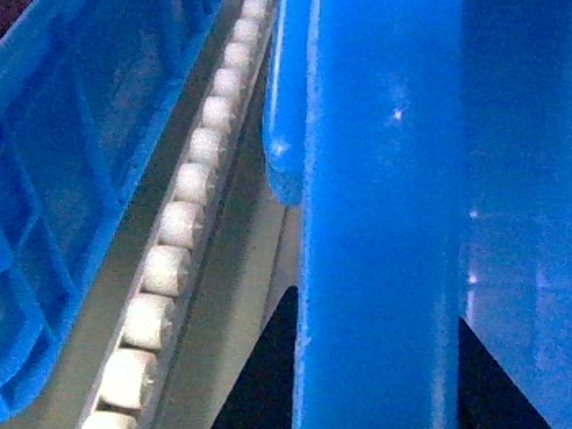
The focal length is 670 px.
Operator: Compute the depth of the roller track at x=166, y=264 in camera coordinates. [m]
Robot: 0.420 m
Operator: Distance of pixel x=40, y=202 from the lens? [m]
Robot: 0.327 m
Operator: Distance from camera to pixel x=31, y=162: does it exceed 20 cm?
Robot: yes
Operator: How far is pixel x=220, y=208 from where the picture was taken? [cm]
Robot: 47.5 cm
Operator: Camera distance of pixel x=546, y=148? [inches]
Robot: 8.7 in
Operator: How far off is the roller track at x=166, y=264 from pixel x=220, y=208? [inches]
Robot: 2.8 in
